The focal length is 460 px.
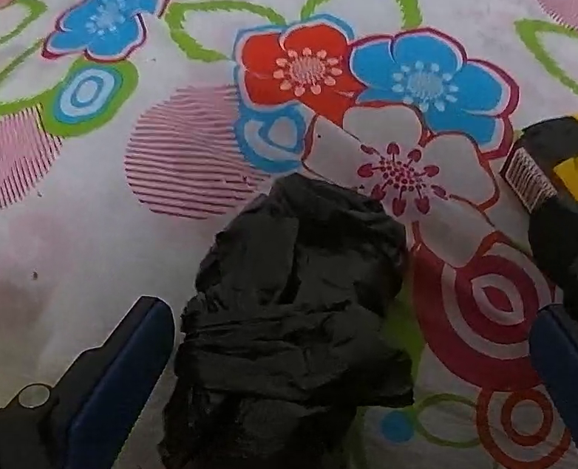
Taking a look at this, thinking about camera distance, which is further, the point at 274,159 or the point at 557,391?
the point at 274,159

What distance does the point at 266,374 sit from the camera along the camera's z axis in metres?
0.086

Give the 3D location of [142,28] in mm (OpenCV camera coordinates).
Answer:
(-77, -100, 204)

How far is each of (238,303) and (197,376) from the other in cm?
1.9

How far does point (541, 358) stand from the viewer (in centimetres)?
9.0

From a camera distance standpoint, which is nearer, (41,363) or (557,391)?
(557,391)

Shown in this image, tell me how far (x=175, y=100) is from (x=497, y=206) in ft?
0.421

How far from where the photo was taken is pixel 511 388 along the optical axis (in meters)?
0.110

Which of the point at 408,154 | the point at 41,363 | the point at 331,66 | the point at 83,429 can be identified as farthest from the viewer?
the point at 331,66

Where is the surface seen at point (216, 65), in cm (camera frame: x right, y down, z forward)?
(-3.2, -7.1, 18.4)

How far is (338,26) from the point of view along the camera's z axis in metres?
0.193

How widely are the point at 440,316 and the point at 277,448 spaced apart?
2.55 inches

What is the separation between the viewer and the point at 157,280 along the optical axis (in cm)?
13.5

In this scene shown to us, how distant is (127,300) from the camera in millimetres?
133

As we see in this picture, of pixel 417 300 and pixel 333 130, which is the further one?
pixel 333 130

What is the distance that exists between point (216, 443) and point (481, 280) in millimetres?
88

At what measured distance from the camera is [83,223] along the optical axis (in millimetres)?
148

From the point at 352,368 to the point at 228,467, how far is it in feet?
0.105

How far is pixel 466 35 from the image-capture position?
0.610 feet

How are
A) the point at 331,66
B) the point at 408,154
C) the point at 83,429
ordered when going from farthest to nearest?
1. the point at 331,66
2. the point at 408,154
3. the point at 83,429

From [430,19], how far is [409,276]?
136 millimetres

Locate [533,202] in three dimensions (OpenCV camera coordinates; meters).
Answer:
(0.075, -0.008, 0.126)

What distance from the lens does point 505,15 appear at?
0.195 meters
